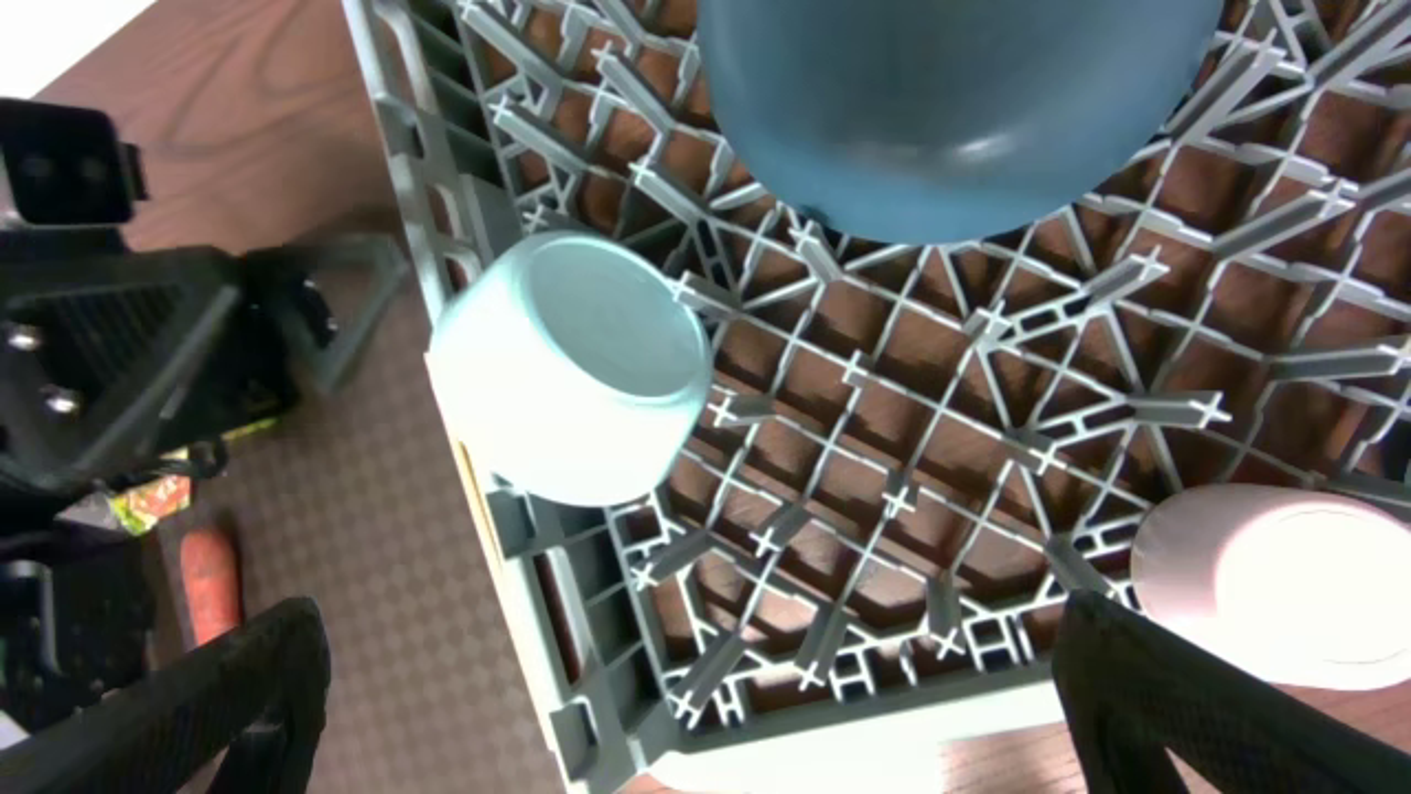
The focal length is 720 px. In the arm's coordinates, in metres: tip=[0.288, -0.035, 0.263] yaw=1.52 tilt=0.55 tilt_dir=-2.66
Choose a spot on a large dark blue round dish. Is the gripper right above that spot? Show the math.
Large dark blue round dish: at (929, 117)
Going straight down, the gripper lands at: (865, 485)
Gap right in the image ~ 0.031 m
Gap up in the image ~ 0.139 m
Image right, in the arm's axes = (cos(yaw), sin(yaw)) = (cos(1.52), sin(1.52)) = (0.051, 0.999)
Image up, in the arm's axes = (-sin(yaw), cos(yaw)) = (-0.999, 0.051)
Move = gap right * image right + gap up * image up = 0.031 * (0.051, 0.999) + 0.139 * (-0.999, 0.051) = (-0.137, 0.038) m
Goal = tip + move = (0.288, -0.035) + (-0.137, 0.038) = (0.151, 0.003) m
Distance to move = sqrt((-0.137)**2 + 0.038**2) = 0.142 m
Lined up (within 0.02 m)? 0.142 >= 0.02, so no
